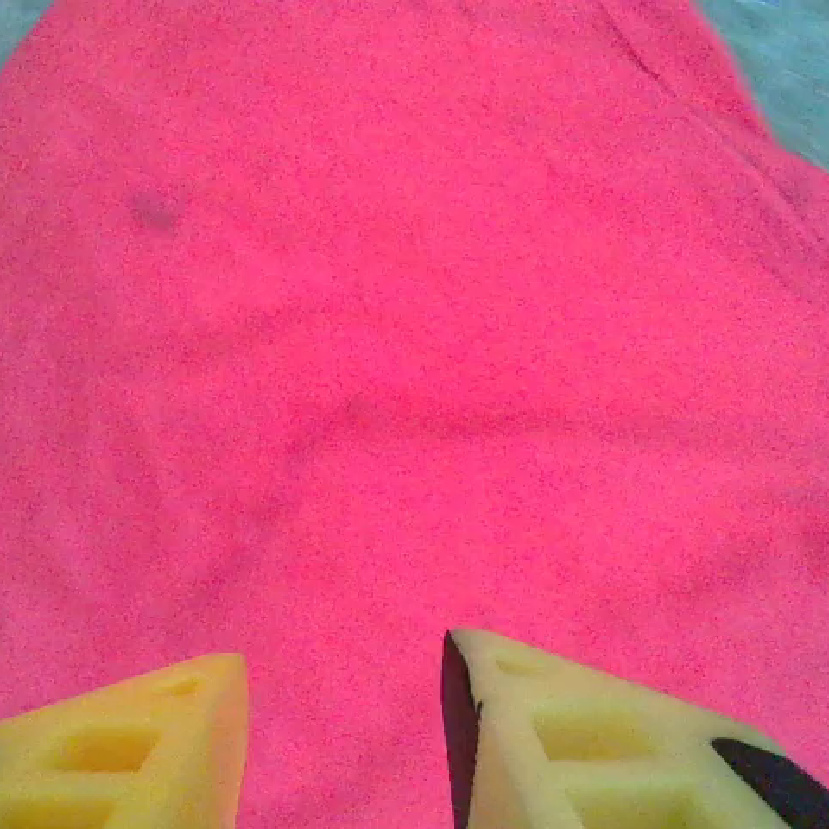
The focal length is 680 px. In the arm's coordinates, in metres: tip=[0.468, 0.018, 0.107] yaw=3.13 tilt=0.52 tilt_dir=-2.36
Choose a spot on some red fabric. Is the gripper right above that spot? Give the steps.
Red fabric: at (306, 337)
Going straight down, the gripper lands at: (215, 520)
Gap right in the image ≈ 0.026 m
Gap up in the image ≈ 0.048 m
Image right, in the arm's axes = (cos(yaw), sin(yaw)) = (cos(3.13), sin(3.13)) = (-1.000, 0.012)
Image up, in the arm's axes = (-sin(yaw), cos(yaw)) = (-0.012, -1.000)
Move = gap right × image right + gap up × image up = 0.026 × (-1.000, 0.012) + 0.048 × (-0.012, -1.000) = (-0.027, -0.048) m
New position = tip + move = (0.468, 0.018) + (-0.027, -0.048) = (0.441, -0.030) m
Length of the move = √((-0.027)² + (-0.048)²) = 0.055 m
Lined up (within 0.02 m)? 0.055 ≥ 0.02, so no
